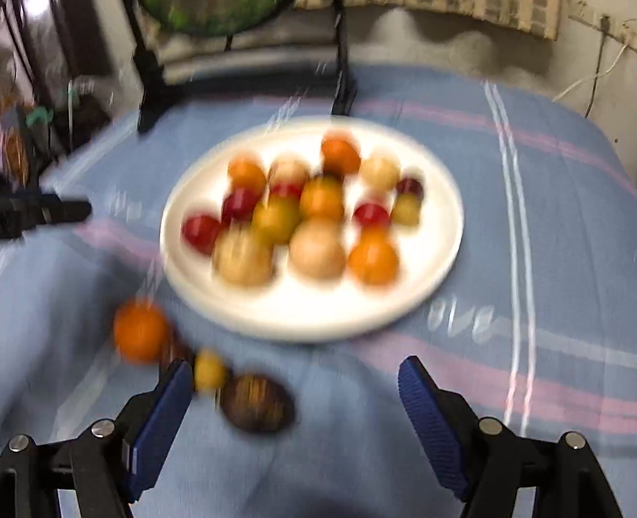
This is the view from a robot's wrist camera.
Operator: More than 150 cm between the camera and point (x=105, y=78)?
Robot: nope
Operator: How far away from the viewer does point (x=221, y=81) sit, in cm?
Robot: about 45 cm
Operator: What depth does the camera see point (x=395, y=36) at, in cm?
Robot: about 84 cm
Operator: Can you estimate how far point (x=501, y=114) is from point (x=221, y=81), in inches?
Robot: about 17 in
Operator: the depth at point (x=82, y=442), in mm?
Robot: about 54 mm
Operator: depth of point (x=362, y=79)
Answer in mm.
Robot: about 494 mm
